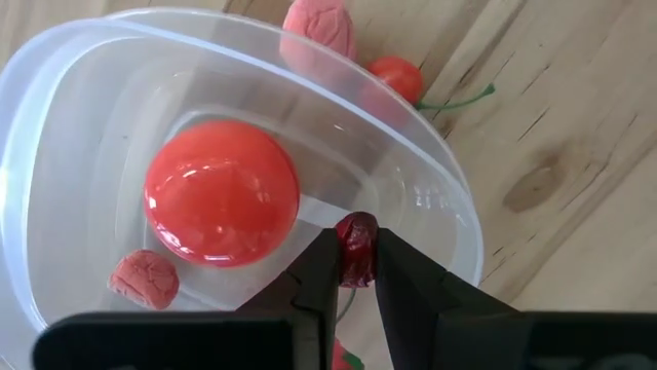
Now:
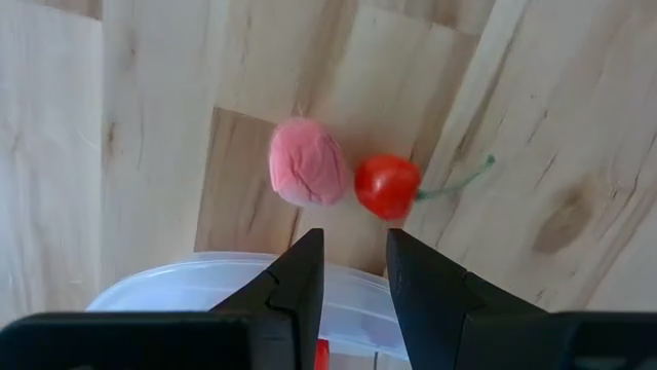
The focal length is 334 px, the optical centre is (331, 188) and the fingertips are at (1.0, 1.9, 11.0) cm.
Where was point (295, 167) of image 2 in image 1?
[309, 27]
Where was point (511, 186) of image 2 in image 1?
[500, 130]
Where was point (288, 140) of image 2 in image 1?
[310, 1]
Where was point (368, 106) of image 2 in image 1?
[391, 9]
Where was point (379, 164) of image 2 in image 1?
[388, 63]
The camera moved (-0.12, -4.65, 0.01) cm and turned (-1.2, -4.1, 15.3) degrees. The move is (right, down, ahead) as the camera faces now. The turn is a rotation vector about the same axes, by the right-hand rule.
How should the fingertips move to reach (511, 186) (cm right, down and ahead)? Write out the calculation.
Match in image 1: (500, 130)
Lens distortion: small
Without the rotation = (500, 130) rotated by (1.2, 4.1, -15.3) degrees = (508, 73)
Shift in y = 73 − 186 = -113 px
Pixels from centre = 73 − 188 = -115 px
Depth = (focal length × move down − pixels from centre × move ahead) / shift = (334 × (-4.65) − (-115) × 0.01) / (-113) = (-1553.1 − (-1.15)) / (-113) = -1551.95 / (-113) = 13.7 cm
Right of the camera = (x − centre x) × depth / focal length = (511 − 331) × 13.7 / 334 = 7.4 cm
Down from the camera = (y − centre y) × depth / focal length = (186 − 188) × 13.7 / 334 = -0.1 cm
From the fingertips = (right, down, depth) − fingertips = (7.4, -0.1, 13.7) − (1.0, 1.9, 11.0) = (6.4, -2.0, 2.7) cm
Between the fingers? no
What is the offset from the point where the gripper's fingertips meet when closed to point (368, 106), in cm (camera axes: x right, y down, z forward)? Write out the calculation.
Match in image 1: (391, 9)
Lens distortion: small
Without the rotation = (391, 9) rotated by (1.2, 4.1, -15.3) degrees = (365, -15)
Shift in y = -15 − 106 = -121 px
Pixels from centre = -15 − 188 = -203 px
Depth = (focal length × move down − pixels from centre × move ahead) / shift = (334 × (-4.65) − (-203) × 0.01) / (-121) = (-1553.1 − (-2.03)) / (-121) = -1551.07 / (-121) = 12.8 cm
Right of the camera = (x − centre x) × depth / focal length = (368 − 331) × 12.8 / 334 = 1.4 cm
Down from the camera = (y − centre y) × depth / focal length = (106 − 188) × 12.8 / 334 = -3.1 cm
From the fingertips = (right, down, depth) − fingertips = (1.4, -3.1, 12.8) − (1.0, 1.9, 11.0) = (0.4, -5.0, 1.8) cm
Between the fingers? no
